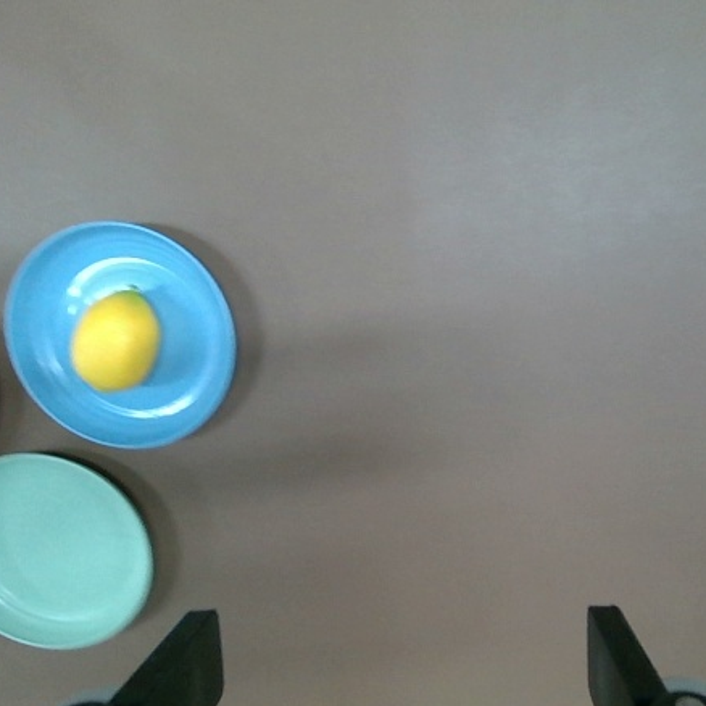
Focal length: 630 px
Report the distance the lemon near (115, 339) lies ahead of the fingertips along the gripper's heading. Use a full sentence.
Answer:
Counting only the direction the gripper points, the lemon near (115, 339) is ahead of the jaw tips by 35.1 centimetres.
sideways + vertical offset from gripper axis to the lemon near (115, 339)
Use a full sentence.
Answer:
The end effector points straight at the lemon near (115, 339) after shifting 25.5 centimetres to the left and 6.1 centimetres up.
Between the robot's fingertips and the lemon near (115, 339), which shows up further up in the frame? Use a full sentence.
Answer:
In the frame, the lemon near (115, 339) appears further up.
